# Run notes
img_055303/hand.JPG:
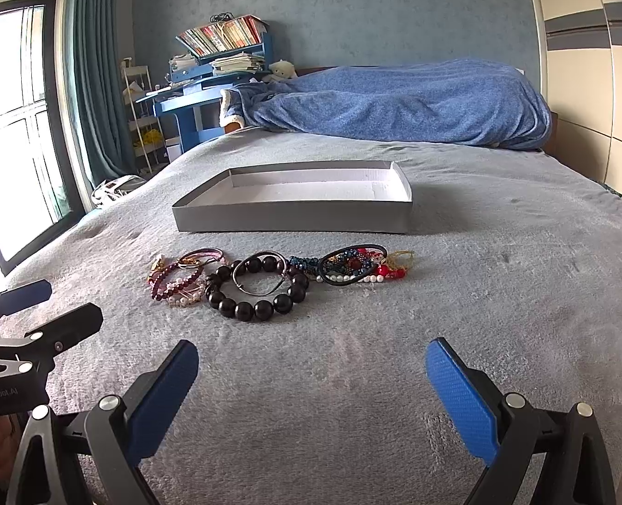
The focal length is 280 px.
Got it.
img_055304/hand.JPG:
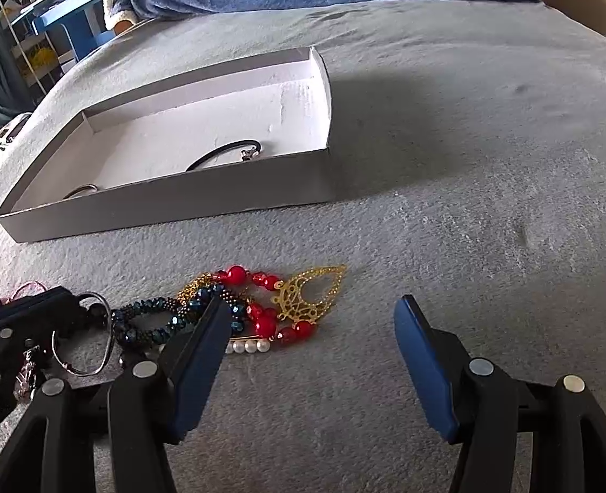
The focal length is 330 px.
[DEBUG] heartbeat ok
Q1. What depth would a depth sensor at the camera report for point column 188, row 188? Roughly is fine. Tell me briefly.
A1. The depth is 7 in.

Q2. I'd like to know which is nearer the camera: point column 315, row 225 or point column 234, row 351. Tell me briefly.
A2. Point column 234, row 351, by the look of it.

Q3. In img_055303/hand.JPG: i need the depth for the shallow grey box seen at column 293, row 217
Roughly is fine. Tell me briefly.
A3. The depth is 12 in.

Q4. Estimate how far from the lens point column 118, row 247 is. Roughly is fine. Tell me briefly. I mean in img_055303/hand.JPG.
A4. I'd say 13 in.

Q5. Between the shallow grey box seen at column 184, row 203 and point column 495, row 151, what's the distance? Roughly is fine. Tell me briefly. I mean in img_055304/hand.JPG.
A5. I'd say 8 in.

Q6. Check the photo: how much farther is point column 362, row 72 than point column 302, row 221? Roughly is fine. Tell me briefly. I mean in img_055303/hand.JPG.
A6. Roughly 32 in.

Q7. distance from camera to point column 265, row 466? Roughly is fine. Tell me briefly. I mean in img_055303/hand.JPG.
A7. Close to 4 in.

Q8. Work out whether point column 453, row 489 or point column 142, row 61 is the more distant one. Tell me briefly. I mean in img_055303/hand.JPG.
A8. I'd go with point column 142, row 61.

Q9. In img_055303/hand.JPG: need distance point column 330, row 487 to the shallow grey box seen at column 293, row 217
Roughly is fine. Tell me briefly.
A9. Approximately 10 in.

